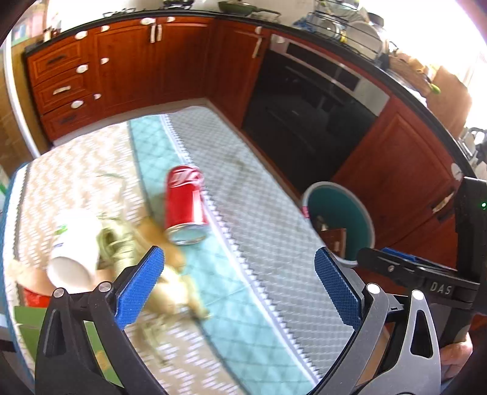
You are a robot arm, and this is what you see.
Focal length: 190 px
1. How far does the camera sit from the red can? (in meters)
0.211 meters
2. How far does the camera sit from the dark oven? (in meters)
0.658 meters
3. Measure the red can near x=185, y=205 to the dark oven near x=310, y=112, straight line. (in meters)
0.670 meters
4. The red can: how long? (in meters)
0.106 meters
